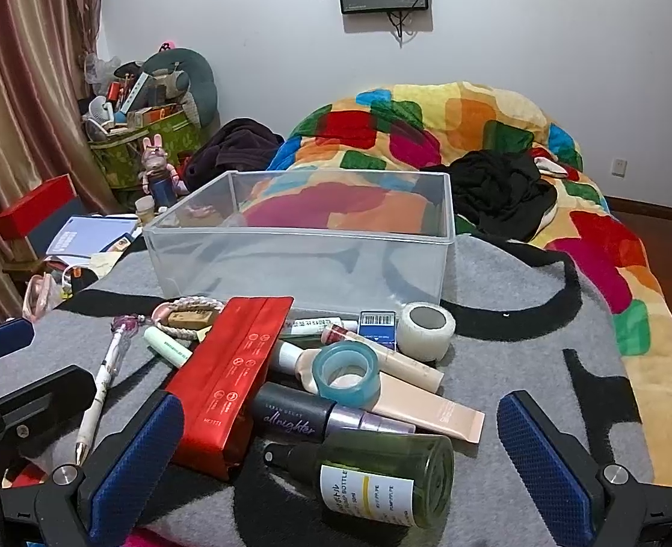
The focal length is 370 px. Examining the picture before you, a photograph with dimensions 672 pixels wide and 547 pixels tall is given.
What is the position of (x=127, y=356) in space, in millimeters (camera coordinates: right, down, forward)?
(-170, 66, 264)

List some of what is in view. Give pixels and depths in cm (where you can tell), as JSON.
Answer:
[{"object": "clear plastic bin", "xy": [310, 252]}, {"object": "red packet", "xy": [232, 373], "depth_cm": 20.4}, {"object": "white pen", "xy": [103, 379], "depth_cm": 22.9}, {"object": "blanket", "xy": [527, 523], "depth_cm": 13.5}, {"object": "white tape roll", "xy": [426, 331], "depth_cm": 23.2}, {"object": "blue tape ring", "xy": [346, 370]}]

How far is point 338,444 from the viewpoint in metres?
0.147

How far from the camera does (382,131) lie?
0.891 metres

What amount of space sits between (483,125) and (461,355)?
809 millimetres

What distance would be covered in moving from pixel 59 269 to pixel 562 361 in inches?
42.01

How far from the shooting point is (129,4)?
5.014 feet

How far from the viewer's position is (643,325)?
0.393 m

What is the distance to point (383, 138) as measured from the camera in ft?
2.889

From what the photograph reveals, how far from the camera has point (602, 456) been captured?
157 millimetres

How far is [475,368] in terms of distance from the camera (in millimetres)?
235

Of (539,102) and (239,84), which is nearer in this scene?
(539,102)

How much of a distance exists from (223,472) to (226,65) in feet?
6.710

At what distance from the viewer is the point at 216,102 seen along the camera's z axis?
172.5 centimetres

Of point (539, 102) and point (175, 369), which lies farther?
point (539, 102)

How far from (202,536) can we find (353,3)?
1823 millimetres

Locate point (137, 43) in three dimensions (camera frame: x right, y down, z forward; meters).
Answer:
(-1.182, -1.393, 1.678)

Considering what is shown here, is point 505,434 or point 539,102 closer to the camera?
point 505,434
